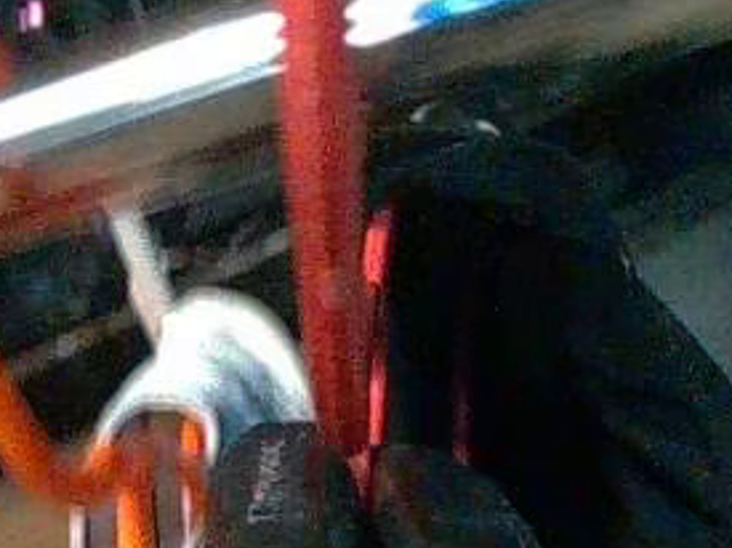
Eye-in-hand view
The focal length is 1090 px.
Depth to the spot at [624, 14], please. (in mm)
121 mm
What's the z-distance of the spot at [304, 538] from the camera, in mm?
73 mm
For this photo, is the spot at [238, 469] or the spot at [158, 78] closer to the camera?
the spot at [238, 469]
